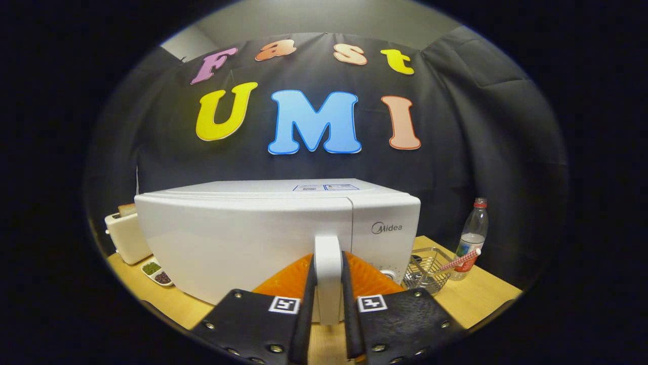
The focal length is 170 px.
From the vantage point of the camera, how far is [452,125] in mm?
579

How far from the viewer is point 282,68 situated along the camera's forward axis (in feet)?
1.776

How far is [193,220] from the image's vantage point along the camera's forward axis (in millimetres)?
120

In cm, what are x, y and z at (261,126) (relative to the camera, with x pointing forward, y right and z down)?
(54.3, -25.2, -26.8)

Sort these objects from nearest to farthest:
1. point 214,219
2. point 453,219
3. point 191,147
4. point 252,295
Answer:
point 252,295
point 214,219
point 191,147
point 453,219

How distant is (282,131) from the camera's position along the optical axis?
54.7cm

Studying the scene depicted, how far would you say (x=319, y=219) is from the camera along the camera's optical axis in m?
0.128

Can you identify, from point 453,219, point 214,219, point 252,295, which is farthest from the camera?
point 453,219

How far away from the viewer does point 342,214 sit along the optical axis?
0.129m

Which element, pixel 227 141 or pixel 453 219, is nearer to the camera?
pixel 227 141

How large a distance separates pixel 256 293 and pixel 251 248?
0.219 feet

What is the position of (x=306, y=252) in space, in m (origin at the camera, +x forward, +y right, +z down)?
(0.131, -0.020, 0.061)

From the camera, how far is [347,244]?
13.3 cm

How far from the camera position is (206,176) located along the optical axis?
1.740 ft

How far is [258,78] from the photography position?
0.535 metres

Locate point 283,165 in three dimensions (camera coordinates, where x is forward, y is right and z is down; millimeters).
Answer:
(555, -157, -96)

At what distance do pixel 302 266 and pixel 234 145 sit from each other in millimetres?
601

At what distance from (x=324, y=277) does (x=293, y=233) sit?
0.154 feet

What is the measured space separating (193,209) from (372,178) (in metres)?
0.546

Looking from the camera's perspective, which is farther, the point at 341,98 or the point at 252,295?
the point at 341,98

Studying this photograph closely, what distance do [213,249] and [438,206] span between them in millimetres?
749

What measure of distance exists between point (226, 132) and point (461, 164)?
1034 mm
